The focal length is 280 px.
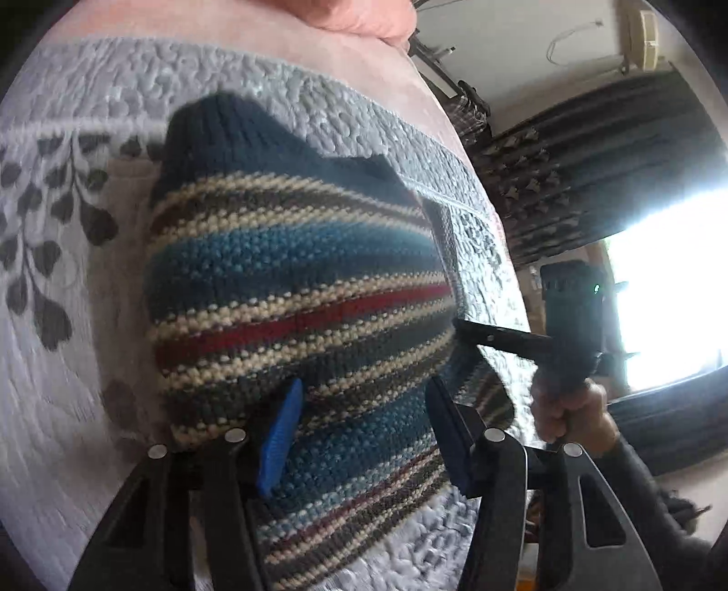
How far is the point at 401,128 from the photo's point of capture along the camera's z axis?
0.35 m

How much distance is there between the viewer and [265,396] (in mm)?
97

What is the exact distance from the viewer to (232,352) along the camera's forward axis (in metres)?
0.09

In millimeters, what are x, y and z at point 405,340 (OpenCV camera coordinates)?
(24, 18, 157)

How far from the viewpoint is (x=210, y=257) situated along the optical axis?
0.287 ft

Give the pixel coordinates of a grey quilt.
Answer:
[68,408]

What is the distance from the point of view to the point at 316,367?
118mm

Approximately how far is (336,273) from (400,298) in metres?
0.04

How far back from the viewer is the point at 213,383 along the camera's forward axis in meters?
0.09

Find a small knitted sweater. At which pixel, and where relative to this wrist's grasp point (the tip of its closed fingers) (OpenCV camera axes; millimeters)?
(295,282), offset (-28, -46, -18)

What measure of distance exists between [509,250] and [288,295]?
2352 mm

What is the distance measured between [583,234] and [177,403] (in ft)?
7.91

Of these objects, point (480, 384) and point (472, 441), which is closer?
point (472, 441)

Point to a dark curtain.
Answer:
[591, 172]

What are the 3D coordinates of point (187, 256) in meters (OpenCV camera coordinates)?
(-0.062, -0.019, 0.083)

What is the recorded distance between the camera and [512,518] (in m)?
0.04

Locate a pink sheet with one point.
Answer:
(341, 49)

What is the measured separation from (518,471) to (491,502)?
0.01 m

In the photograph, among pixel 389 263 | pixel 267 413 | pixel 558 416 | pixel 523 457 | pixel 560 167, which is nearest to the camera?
pixel 523 457

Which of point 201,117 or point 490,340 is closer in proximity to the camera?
point 201,117

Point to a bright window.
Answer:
(673, 295)

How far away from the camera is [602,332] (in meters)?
0.19
